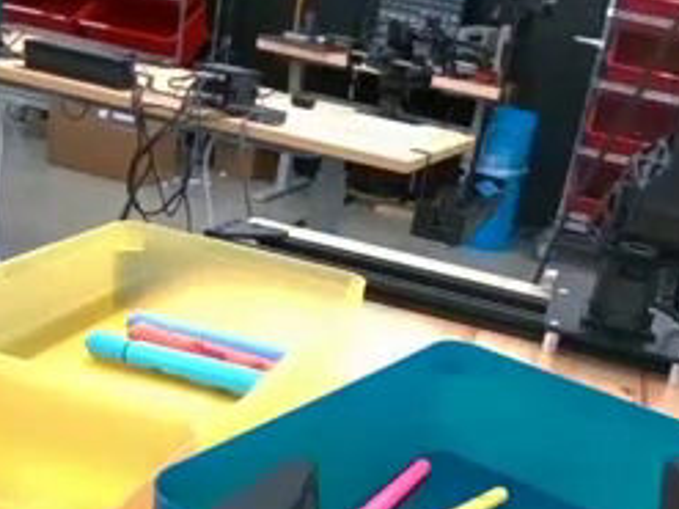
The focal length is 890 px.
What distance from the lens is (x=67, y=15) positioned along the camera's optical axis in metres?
5.22

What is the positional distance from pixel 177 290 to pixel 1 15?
8.332 feet

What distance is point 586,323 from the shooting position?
0.74 metres

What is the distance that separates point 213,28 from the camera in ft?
17.26

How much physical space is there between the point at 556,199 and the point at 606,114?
1.715 feet

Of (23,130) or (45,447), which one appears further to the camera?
(23,130)

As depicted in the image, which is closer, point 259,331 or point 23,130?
point 259,331

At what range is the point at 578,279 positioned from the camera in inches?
32.42

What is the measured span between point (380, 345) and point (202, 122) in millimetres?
1514

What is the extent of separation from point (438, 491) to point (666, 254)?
1.137 ft

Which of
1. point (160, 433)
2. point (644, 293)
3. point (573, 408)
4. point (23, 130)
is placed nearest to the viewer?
point (160, 433)

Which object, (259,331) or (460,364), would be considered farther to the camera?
(259,331)

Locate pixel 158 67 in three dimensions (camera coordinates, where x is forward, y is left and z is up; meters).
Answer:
(2.453, 0.469, 0.484)

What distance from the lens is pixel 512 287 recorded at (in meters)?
0.83

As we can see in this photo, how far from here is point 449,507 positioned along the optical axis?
464 millimetres

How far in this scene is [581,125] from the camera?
4.79 m

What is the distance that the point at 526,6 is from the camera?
474.3 cm

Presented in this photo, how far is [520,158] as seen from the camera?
4671mm

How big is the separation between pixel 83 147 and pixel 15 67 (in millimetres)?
1831

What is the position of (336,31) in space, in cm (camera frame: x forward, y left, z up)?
(510.7, -0.1, 122.0)

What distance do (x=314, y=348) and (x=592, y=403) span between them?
0.562ft

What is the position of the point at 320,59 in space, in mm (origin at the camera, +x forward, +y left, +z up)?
(4597, 82, 962)

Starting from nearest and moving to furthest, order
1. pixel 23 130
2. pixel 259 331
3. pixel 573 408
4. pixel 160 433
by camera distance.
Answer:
pixel 160 433
pixel 573 408
pixel 259 331
pixel 23 130
